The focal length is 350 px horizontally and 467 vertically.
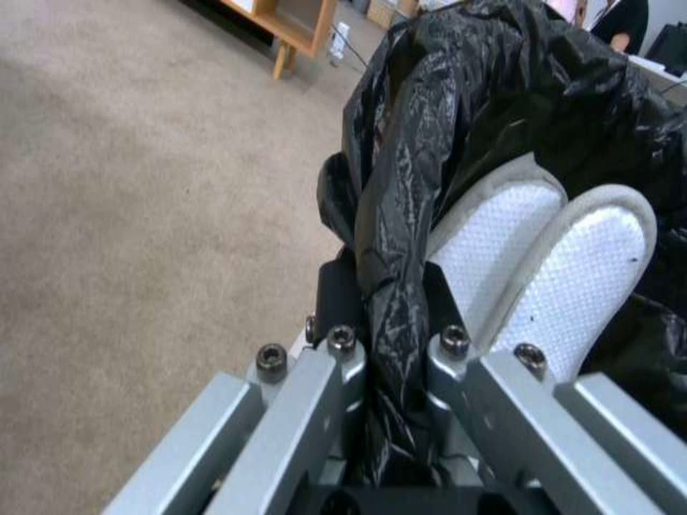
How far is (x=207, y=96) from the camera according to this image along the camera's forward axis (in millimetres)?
1254

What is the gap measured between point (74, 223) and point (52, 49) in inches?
24.09

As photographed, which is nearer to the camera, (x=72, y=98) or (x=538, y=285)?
(x=538, y=285)

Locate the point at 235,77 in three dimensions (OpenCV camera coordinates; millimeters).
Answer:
(-446, -565, 1452)

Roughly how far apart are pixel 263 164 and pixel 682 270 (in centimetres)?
106.8

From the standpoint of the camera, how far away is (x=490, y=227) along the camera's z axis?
0.18m

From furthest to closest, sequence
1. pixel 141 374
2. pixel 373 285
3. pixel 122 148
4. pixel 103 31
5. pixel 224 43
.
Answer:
pixel 224 43, pixel 103 31, pixel 122 148, pixel 141 374, pixel 373 285

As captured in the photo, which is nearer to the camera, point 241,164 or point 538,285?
point 538,285

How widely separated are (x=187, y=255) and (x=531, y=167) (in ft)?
2.42

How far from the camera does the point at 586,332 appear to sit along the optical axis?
0.20 metres

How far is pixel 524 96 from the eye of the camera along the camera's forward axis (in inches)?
6.59

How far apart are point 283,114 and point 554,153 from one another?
136.1 cm

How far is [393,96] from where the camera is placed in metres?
0.13

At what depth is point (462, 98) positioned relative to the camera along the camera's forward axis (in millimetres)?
131

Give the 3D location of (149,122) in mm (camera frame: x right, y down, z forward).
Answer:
(-562, -296, 1010)

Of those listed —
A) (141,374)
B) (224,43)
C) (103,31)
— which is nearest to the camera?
(141,374)

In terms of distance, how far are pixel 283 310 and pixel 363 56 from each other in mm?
2257

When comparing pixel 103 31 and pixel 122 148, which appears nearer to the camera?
pixel 122 148

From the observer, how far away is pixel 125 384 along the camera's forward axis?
0.56 metres

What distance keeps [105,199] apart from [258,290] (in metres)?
0.37

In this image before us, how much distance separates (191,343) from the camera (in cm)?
64.9

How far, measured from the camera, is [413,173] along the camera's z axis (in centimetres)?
10.7

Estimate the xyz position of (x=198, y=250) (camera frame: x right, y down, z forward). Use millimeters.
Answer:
(-329, -12, 794)
